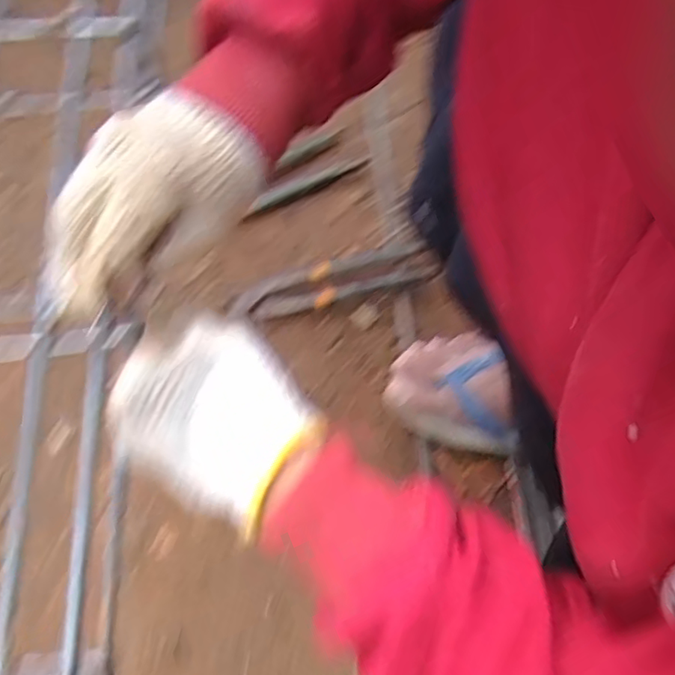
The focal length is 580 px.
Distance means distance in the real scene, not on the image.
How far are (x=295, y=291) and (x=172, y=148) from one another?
0.331 m

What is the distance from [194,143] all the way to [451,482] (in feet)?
1.343

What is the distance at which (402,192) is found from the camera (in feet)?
2.178

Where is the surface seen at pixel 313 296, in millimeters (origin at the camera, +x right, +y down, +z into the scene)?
(-25, -42, 601)

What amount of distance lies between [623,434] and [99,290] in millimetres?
238

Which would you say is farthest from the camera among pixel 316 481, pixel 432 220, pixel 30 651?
pixel 30 651

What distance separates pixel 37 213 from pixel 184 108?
16.38 inches

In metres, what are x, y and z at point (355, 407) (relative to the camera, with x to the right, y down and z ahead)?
(0.018, 0.070, 0.585)

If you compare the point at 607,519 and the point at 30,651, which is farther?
the point at 30,651

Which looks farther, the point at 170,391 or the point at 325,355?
the point at 325,355

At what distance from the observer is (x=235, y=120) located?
29.2 cm

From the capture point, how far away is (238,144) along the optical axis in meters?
0.291

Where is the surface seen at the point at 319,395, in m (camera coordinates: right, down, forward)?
(-0.018, 0.059, 0.589)

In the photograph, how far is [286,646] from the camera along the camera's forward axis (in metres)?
0.507

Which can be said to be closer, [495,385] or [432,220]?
[432,220]

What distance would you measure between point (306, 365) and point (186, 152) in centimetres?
34.3

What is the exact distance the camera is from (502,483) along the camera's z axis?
557mm

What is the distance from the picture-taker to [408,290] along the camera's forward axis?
60.1 cm

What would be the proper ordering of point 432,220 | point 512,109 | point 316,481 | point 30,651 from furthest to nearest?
point 30,651, point 432,220, point 316,481, point 512,109

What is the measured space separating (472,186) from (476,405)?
1.052 feet

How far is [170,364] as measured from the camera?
10.78 inches

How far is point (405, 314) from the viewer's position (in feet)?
1.986

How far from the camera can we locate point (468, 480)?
1.845 ft
